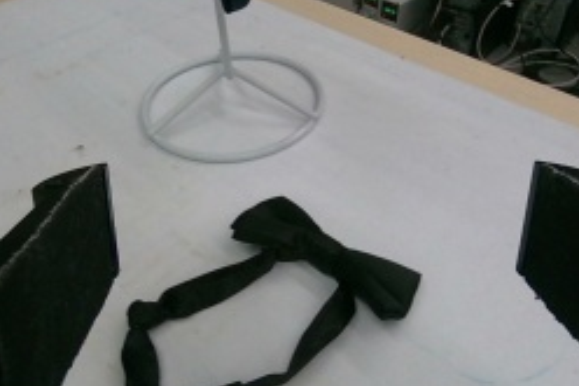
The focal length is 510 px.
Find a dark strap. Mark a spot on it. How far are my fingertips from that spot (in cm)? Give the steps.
Where the fingertips would meet: pixel (304, 199), depth: about 11.2 cm
Dark strap: pixel (276, 225), depth: about 26.7 cm
Ahead = object depth - fingertip depth = 26.7 - 11.2 = 15.5 cm
Right of the fingertips: about -0.2 cm
Down from the fingertips: about 2.3 cm
Straight-line distance = sqrt(ahead^2 + right^2 + down^2) = sqrt(15.5^2 + (-0.2)^2 + 2.3^2) = 15.7 cm
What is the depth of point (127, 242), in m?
0.29
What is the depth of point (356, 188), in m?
0.31
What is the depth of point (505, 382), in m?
0.21
